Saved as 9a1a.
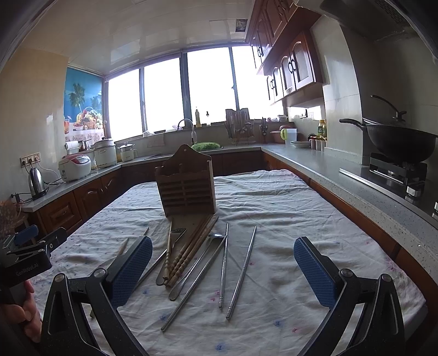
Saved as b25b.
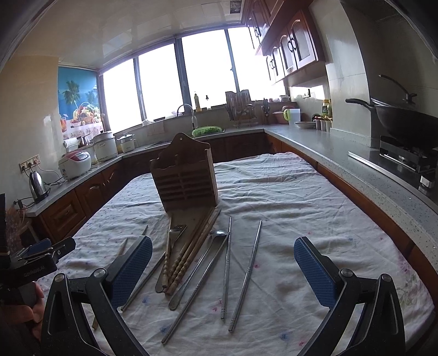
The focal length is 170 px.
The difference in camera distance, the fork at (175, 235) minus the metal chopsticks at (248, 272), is 4 inches.
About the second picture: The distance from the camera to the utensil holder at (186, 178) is 15 inches.
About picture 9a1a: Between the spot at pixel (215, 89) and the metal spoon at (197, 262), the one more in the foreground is the metal spoon at (197, 262).
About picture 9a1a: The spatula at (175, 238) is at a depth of 13 inches.
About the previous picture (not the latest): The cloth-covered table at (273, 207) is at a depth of 17 inches.
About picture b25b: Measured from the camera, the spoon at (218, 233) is 12 inches away.
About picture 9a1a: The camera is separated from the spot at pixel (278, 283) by 8 inches.
